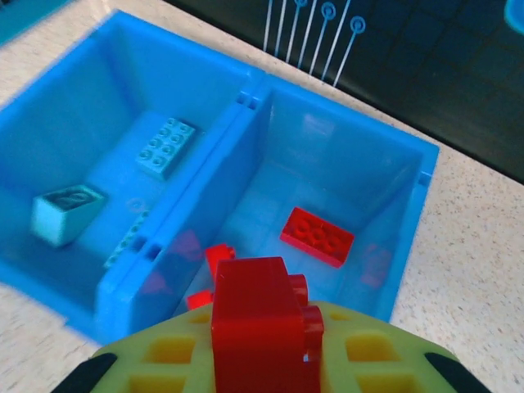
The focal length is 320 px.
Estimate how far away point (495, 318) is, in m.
0.309
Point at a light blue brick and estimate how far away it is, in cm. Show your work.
Pixel: (64, 212)
Edges: (46, 240), (78, 185)
Span in the image = sqrt((78 - 46)^2 + (240 - 185)^2) = 64 px
True span ≈ 5.9 cm
Distance from the camera = focal length * true span / span in the image = 320 * 5.9 / 64 = 29.5 cm
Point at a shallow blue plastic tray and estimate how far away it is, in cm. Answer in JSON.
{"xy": [277, 147], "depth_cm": 32.4}
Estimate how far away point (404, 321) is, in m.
0.300
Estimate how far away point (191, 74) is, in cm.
29.8
